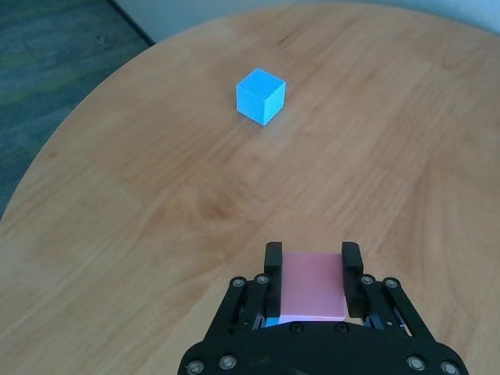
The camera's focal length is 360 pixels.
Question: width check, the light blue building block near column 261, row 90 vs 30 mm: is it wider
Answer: Yes

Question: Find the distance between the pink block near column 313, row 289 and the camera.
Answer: The camera is 155 mm from the pink block near column 313, row 289.

